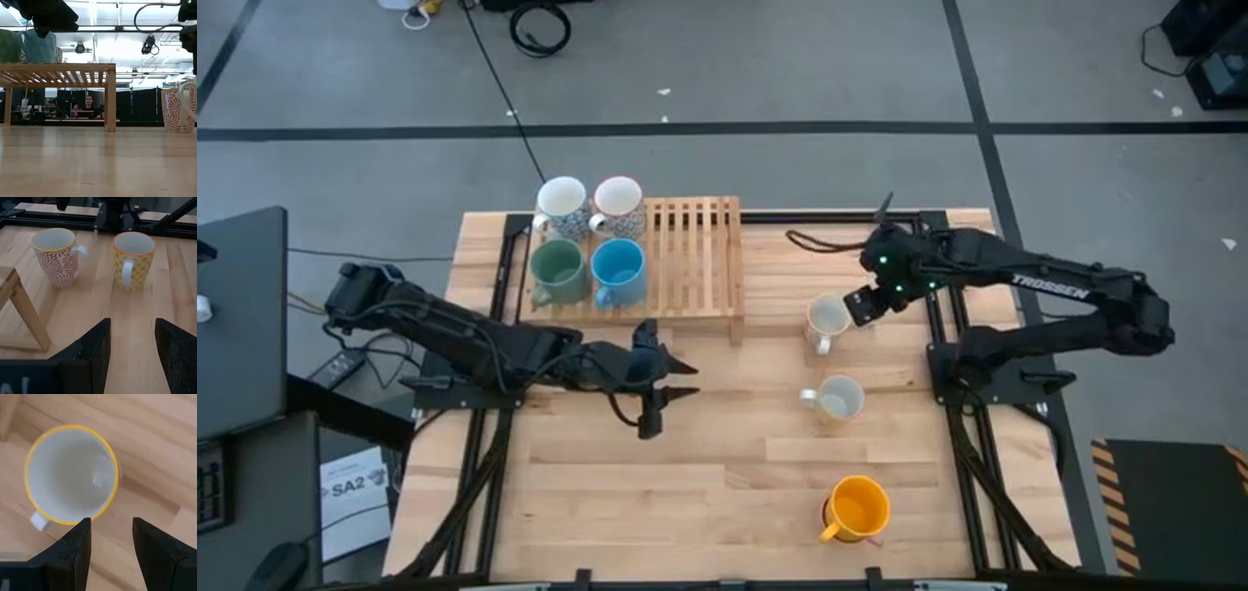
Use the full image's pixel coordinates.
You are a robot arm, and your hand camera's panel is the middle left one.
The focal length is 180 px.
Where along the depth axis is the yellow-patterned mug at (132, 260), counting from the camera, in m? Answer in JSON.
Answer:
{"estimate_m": 0.32}
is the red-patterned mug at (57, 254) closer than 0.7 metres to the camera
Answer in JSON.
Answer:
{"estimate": true}
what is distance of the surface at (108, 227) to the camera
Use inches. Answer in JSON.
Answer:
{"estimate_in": 22}
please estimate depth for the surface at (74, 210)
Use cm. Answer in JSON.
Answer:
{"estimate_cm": 69}
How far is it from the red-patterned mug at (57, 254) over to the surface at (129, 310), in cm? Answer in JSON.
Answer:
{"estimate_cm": 18}
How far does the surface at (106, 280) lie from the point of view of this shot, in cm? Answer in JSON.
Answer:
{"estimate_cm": 43}
